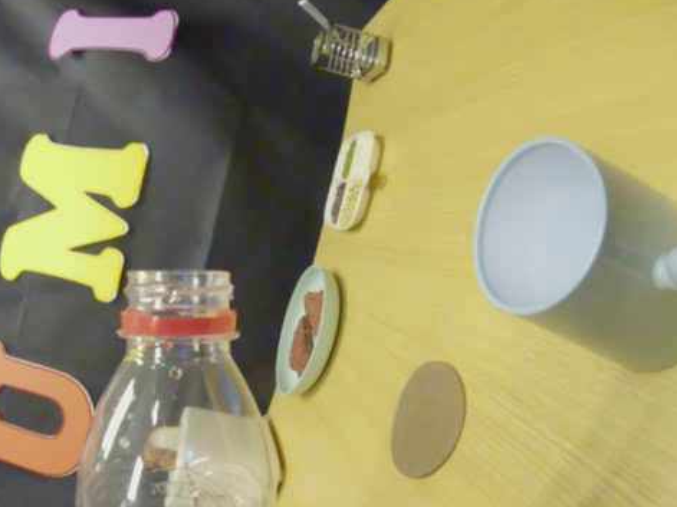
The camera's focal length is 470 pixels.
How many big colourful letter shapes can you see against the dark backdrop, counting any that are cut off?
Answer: You can see three letter shapes.
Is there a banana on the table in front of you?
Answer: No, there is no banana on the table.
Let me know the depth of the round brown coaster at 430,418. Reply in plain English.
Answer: About 14.3 in.
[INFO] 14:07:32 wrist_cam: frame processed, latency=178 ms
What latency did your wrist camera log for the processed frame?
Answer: 178 ms
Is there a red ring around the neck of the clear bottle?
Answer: Yes, the bottle's neck has a red ring around it.
